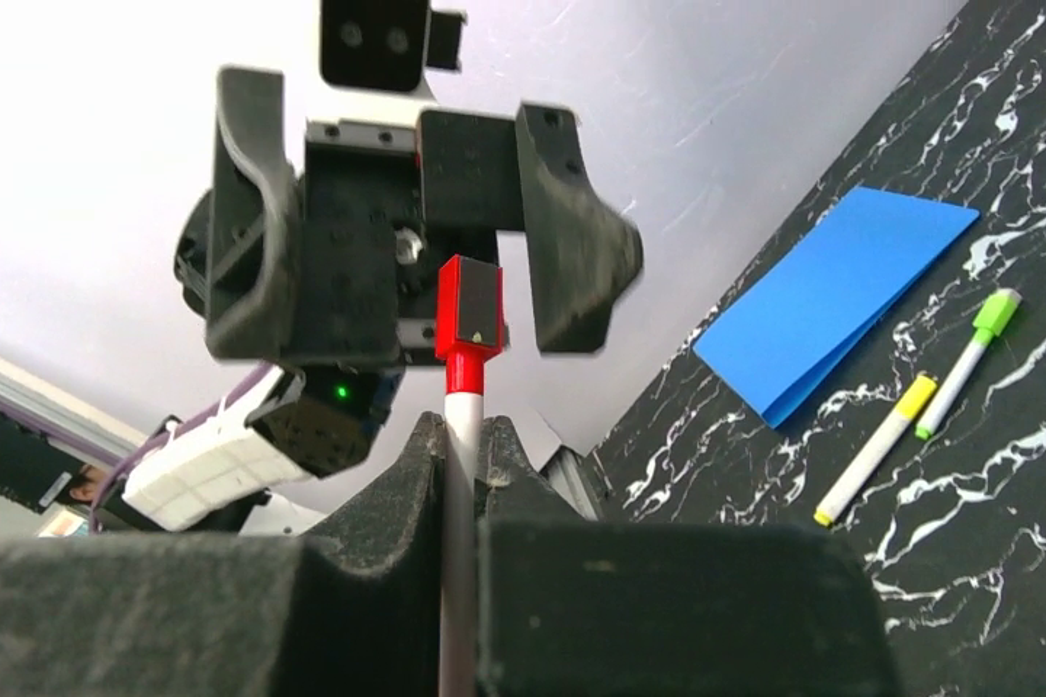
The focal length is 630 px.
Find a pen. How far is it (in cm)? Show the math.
Location: (1000, 308)
Edges: (917, 433), (1011, 290)
Apparent size = sqrt((1011 - 917)**2 + (433 - 290)**2) = 171 px
True size ~ 11.1 cm
Distance from the camera = focal length * true size / apparent size = 630 * 11.1 / 171 = 40.9 cm
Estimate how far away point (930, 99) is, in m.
0.605
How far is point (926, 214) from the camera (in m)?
0.515
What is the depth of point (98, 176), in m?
0.638
